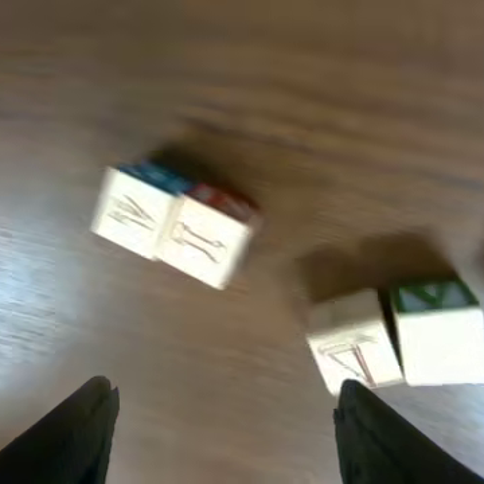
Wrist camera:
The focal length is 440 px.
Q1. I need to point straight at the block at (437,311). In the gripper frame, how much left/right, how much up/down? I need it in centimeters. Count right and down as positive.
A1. +8.0, +2.0

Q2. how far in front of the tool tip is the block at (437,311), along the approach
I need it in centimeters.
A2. 6.6

